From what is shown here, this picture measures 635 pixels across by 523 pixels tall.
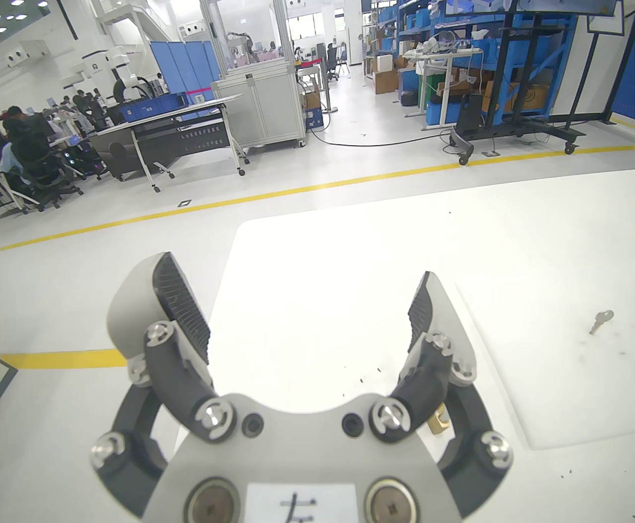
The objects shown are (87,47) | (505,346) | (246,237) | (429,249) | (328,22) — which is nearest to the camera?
(505,346)

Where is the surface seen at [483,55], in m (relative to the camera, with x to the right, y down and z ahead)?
(1.687, -1.996, 2.081)

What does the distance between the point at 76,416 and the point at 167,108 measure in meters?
2.608

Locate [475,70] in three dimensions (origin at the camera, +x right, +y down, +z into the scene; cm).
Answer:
(170.4, -196.0, 224.0)

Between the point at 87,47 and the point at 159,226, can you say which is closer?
the point at 159,226

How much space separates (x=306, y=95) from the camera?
3215mm

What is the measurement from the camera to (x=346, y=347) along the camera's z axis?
0.950ft

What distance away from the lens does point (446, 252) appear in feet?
1.212

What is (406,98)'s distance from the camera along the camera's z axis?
3525 mm

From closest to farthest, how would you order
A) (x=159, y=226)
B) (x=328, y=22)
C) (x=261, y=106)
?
(x=159, y=226), (x=261, y=106), (x=328, y=22)

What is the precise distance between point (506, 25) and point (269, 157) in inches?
95.08

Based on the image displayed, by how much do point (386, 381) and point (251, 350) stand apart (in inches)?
6.63

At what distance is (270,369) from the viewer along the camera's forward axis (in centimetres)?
28.7

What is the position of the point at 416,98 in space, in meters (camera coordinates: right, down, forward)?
(1.639, -2.473, 3.450)

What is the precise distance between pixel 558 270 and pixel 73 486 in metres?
1.614

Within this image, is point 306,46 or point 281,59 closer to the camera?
point 281,59

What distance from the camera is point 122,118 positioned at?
2628mm

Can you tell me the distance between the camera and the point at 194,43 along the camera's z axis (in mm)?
5881

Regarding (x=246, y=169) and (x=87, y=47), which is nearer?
(x=246, y=169)

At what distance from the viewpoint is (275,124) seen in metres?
2.839

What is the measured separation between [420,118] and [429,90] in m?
0.345

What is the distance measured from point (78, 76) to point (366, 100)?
4.347 m

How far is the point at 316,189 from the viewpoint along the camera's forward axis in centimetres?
212.4
